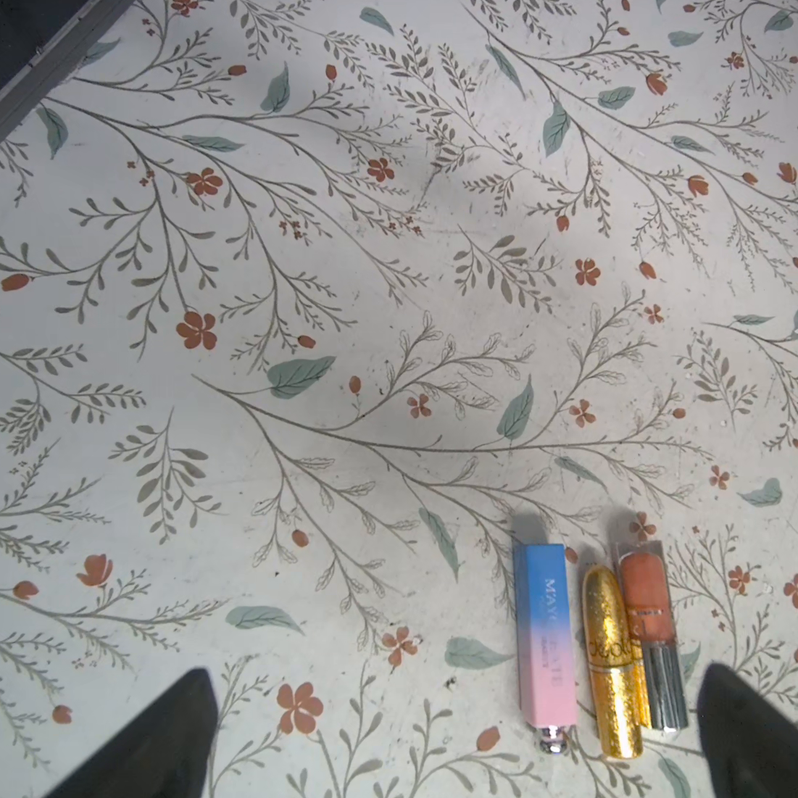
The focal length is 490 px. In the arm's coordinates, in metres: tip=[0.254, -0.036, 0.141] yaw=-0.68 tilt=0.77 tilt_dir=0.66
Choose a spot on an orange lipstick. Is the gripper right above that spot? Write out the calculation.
Orange lipstick: pixel (651, 612)
Where the gripper would land: (390, 620)
Offset right in the picture ≈ 0.115 m
Offset up in the picture ≈ 0.002 m
Picture right, in the arm's axes = (cos(yaw), sin(yaw)) = (cos(-0.68), sin(-0.68)) = (0.778, -0.629)
Picture up, in the arm's axes = (-sin(yaw), cos(yaw)) = (0.629, 0.778)
Move = offset right × picture right + offset up × picture up = 0.115 × (0.778, -0.629) + 0.002 × (0.629, 0.778) = (0.091, -0.071) m
Goal = tip + move = (0.254, -0.036) + (0.091, -0.071) = (0.345, -0.107) m
Length of the move = √(0.091² + (-0.071)²) = 0.115 m
Lined up (within 0.02 m)? 0.115 ≥ 0.02, so no
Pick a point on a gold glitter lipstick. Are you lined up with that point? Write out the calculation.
Gold glitter lipstick: pixel (612, 659)
Where the gripper would land: (390, 620)
Offset right in the picture ≈ 0.096 m
Offset up in the picture ≈ -0.015 m
Picture right, in the arm's axes = (cos(yaw), sin(yaw)) = (cos(-0.68), sin(-0.68)) = (0.778, -0.629)
Picture up, in the arm's axes = (-sin(yaw), cos(yaw)) = (0.629, 0.778)
Move = offset right × picture right + offset up × picture up = 0.096 × (0.778, -0.629) + (-0.015) × (0.629, 0.778) = (0.065, -0.072) m
Goal = tip + move = (0.254, -0.036) + (0.065, -0.072) = (0.319, -0.108) m
Length of the move = √(0.065² + (-0.072)²) = 0.097 m
Lined up (within 0.02 m)? 0.097 ≥ 0.02, so no
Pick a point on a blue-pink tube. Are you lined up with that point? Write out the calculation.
Blue-pink tube: pixel (540, 634)
Where the gripper would land: (390, 620)
Offset right in the picture ≈ 0.062 m
Offset up in the picture ≈ -0.005 m
Picture right, in the arm's axes = (cos(yaw), sin(yaw)) = (cos(-0.68), sin(-0.68)) = (0.778, -0.629)
Picture up, in the arm's axes = (-sin(yaw), cos(yaw)) = (0.629, 0.778)
Move = offset right × picture right + offset up × picture up = 0.062 × (0.778, -0.629) + (-0.005) × (0.629, 0.778) = (0.045, -0.043) m
Goal = tip + move = (0.254, -0.036) + (0.045, -0.043) = (0.299, -0.079) m
Length of the move = √(0.045² + (-0.043)²) = 0.062 m
Lined up (within 0.02 m)? 0.062 ≥ 0.02, so no
